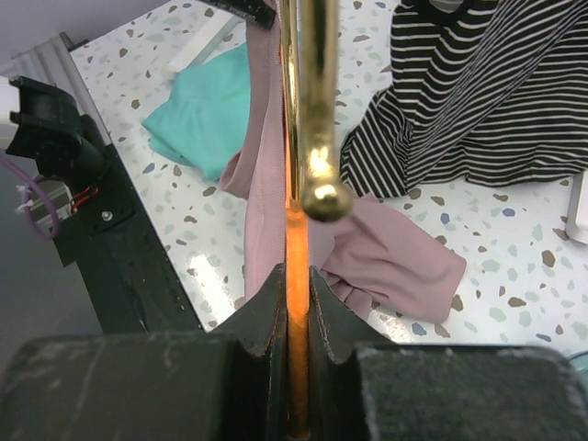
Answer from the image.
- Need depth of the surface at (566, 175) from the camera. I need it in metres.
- roughly 0.46 m
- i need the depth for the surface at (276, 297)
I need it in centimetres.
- roughly 10 cm
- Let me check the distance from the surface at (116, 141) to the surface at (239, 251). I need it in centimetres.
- roughly 27 cm
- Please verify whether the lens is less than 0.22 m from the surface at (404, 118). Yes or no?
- no
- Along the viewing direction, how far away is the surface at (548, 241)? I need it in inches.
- roughly 18 in
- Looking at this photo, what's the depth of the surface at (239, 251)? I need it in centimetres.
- roughly 47 cm
